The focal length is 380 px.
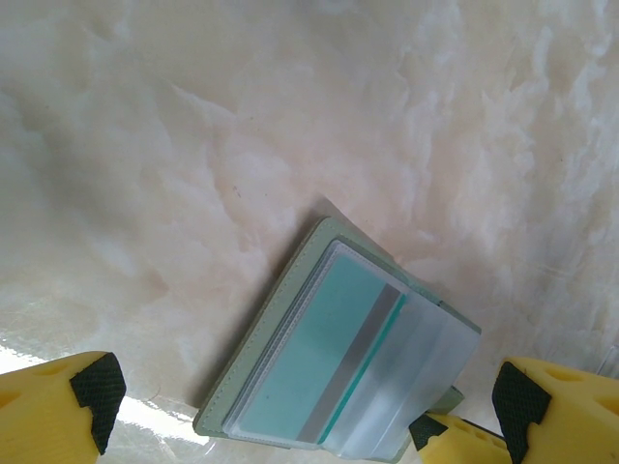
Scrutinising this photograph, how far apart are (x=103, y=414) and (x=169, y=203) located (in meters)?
0.070

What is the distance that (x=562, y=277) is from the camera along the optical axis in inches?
11.53

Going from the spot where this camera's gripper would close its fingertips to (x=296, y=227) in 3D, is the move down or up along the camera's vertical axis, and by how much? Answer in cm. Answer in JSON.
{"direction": "up", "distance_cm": 3.7}

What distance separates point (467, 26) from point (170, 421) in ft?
0.725

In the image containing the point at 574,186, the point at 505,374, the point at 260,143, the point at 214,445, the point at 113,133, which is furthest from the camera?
the point at 574,186

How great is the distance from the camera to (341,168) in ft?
0.539

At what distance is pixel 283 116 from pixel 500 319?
21.5cm

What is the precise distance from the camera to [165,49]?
0.119 m

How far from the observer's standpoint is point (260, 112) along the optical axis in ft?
0.459

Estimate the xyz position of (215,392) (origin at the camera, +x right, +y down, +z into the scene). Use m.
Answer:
(-0.036, 0.064, 0.154)

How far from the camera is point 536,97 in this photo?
0.216 metres

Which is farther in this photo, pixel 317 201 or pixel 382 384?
pixel 382 384

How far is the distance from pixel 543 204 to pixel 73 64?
268mm

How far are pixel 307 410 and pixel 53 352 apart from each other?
108 millimetres

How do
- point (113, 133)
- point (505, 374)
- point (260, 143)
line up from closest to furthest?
1. point (505, 374)
2. point (113, 133)
3. point (260, 143)

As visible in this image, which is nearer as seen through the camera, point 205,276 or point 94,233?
point 94,233

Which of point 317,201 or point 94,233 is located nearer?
point 94,233

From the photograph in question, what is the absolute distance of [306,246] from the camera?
0.527ft

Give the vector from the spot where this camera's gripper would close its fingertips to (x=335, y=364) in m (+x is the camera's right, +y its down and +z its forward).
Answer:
(0.014, 0.027, 0.084)

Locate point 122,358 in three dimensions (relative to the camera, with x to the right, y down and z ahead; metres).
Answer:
(-0.067, 0.045, 0.140)

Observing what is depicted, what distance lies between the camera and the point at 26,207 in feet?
0.369

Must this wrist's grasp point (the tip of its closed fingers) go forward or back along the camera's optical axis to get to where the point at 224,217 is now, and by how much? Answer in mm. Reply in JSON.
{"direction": "forward", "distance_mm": 51}

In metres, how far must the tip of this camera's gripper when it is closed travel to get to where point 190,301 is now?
0.070

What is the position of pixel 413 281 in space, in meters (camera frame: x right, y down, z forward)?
(0.059, 0.025, 0.204)

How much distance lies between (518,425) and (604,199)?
0.948 feet

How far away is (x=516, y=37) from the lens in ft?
0.640

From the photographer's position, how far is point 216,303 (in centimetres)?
15.2
